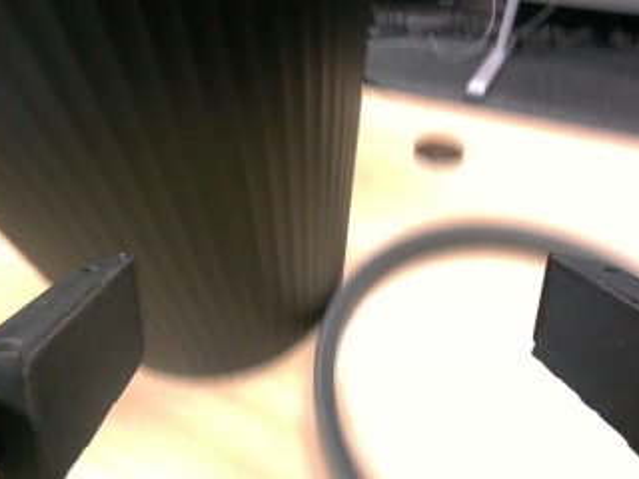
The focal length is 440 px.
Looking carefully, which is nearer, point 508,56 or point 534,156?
point 534,156

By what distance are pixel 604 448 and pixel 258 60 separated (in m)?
0.272

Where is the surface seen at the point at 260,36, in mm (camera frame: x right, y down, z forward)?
(-18, -61, 129)

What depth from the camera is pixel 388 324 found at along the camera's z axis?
304 mm

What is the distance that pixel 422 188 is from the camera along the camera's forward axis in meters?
0.398

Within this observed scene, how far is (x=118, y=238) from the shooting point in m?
0.166

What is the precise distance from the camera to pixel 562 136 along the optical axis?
1.452 ft

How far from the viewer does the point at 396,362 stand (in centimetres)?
28.5

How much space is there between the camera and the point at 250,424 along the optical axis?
260 mm

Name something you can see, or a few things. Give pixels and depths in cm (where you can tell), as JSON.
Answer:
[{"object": "ring", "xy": [332, 320]}, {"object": "ribbed bin wall", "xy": [178, 170], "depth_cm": 14.8}]

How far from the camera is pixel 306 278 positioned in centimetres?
24.2

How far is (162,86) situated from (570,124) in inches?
67.27

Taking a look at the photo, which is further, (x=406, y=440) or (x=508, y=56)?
(x=508, y=56)

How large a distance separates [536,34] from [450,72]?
52.4cm

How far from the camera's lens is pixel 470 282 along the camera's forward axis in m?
0.326

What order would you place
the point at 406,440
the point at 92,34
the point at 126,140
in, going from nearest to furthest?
the point at 92,34
the point at 126,140
the point at 406,440

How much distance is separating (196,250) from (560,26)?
7.500ft

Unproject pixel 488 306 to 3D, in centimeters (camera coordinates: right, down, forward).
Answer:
(11.9, 4.7, 31.1)
